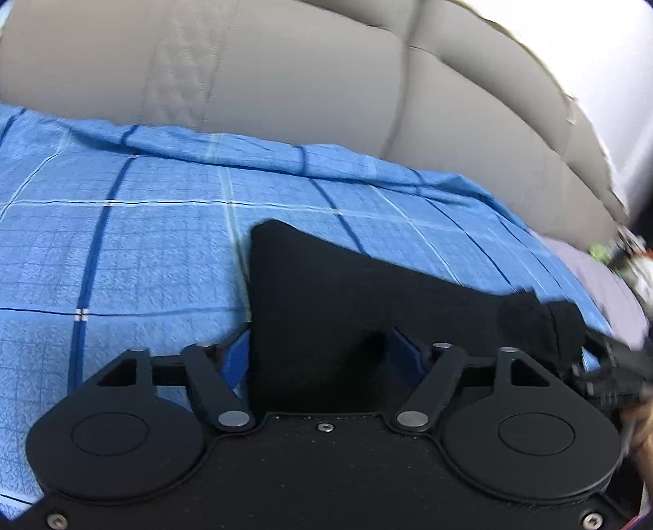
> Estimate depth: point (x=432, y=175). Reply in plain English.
The camera sees point (x=432, y=175) at a depth of 469 millimeters.
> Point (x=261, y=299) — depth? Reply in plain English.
The camera's distance to point (x=261, y=299) comes out to 157 millimeters.
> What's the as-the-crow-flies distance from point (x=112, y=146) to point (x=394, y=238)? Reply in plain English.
Measured in 3D, the distance from point (x=112, y=146) to point (x=394, y=238) is 324 millimeters.
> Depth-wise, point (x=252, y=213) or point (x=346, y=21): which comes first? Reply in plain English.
Weighing point (x=252, y=213) against point (x=346, y=21) for camera distance, the nearer is point (x=252, y=213).
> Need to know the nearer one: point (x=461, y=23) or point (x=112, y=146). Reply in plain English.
Comparing point (x=461, y=23) with point (x=112, y=146), the nearer to the camera is point (x=112, y=146).
